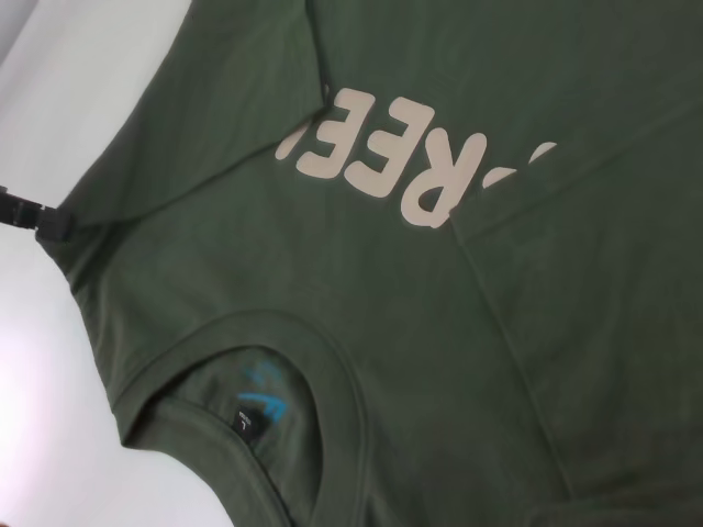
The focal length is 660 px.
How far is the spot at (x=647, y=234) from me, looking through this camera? around 252 mm
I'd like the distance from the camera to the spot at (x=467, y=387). around 271 mm
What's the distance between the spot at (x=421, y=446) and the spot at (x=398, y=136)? around 160 mm
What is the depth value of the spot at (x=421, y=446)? around 274 mm
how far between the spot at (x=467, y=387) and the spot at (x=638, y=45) around 161 mm
